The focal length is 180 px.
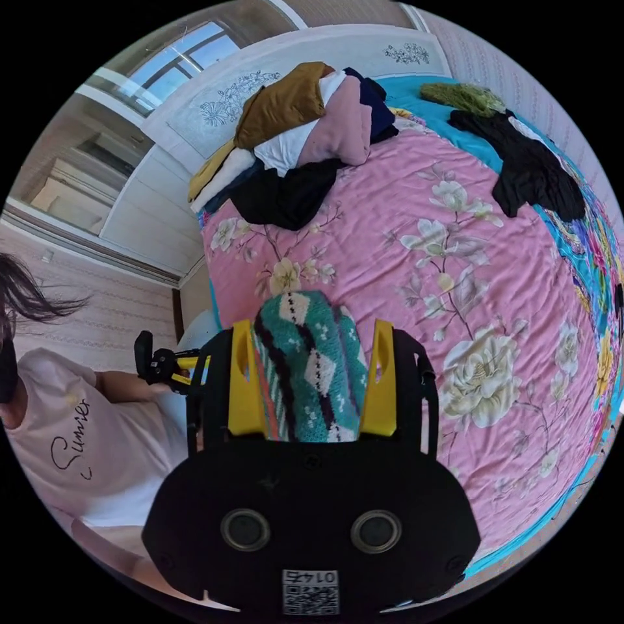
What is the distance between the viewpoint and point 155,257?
1139 mm

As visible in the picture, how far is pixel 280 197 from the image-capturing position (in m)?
0.356

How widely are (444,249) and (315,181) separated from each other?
305 mm

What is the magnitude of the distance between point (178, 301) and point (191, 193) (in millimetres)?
1306

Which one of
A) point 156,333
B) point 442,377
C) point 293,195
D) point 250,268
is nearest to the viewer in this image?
point 442,377

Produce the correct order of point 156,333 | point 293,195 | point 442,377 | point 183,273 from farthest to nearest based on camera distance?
point 183,273, point 156,333, point 293,195, point 442,377

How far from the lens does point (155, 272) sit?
1.233 metres

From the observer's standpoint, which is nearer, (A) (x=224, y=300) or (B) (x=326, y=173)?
(B) (x=326, y=173)

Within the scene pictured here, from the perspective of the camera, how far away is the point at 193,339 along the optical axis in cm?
47.9

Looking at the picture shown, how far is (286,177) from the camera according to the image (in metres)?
0.383

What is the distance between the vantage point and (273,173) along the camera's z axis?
395 millimetres

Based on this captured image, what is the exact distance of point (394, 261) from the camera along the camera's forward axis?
0.314 m

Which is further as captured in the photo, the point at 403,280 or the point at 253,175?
the point at 253,175

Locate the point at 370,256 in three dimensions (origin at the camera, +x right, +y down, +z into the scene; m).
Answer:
(0.112, -0.117, 0.330)

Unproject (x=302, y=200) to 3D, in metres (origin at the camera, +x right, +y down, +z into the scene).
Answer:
(-0.022, -0.250, 0.344)

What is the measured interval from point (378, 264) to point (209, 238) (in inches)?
22.26

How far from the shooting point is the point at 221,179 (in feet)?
1.609

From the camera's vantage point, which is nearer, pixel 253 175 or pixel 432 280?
pixel 432 280

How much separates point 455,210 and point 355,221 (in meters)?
0.224

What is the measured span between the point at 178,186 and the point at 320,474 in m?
1.434

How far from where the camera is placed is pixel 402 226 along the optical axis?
0.313 m

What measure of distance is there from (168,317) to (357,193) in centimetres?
170.2

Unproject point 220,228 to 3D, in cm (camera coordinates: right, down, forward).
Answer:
(-30.7, -29.5, 51.8)
